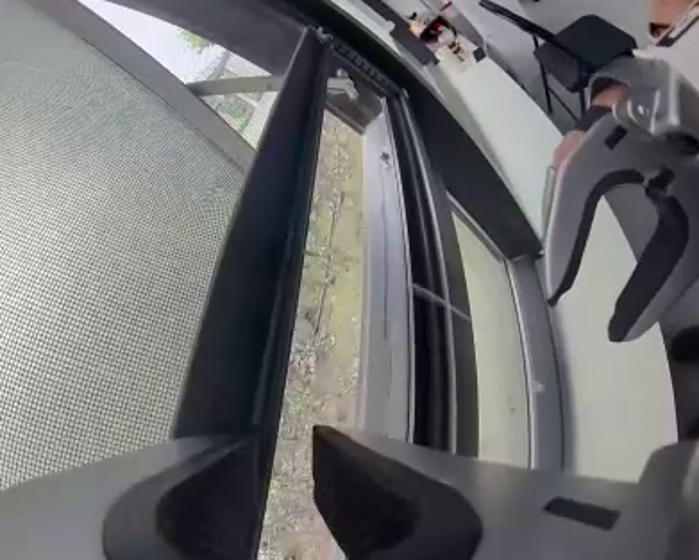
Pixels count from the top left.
> What's the distance from my viewpoint to the point at <497, 192>?
(A) 98.6 cm (B) 64.6 cm (C) 42.4 cm (D) 27.8 cm
(B)
> What's the distance from my viewpoint to the point at <77, 421>?
(A) 12.0 cm (B) 18.3 cm (C) 42.5 cm (D) 27.9 cm
(B)
> What's the distance from my viewpoint to the dark bar @ <263, 292>?
(A) 11.9 cm (B) 5.6 cm (C) 8.2 cm
(A)
> What's the distance from my viewpoint to the point at <419, 326>?
(A) 13.9 cm (B) 52.8 cm (C) 33.8 cm (D) 21.7 cm
(D)
> What's the distance from my viewpoint to the point at <530, 385>?
(A) 68.3 cm (B) 123.5 cm
(A)
